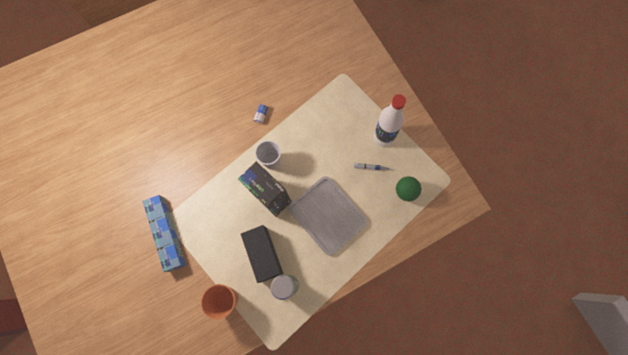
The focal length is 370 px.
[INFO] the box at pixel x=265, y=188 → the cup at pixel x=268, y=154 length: 20.2 cm
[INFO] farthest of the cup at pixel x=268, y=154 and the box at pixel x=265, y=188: The cup
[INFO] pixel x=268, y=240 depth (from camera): 90.8 cm
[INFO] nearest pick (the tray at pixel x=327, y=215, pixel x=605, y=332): The tray at pixel x=327, y=215
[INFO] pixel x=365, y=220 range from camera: 96.7 cm
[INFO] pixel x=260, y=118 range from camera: 103.6 cm
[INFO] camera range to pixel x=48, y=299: 96.1 cm
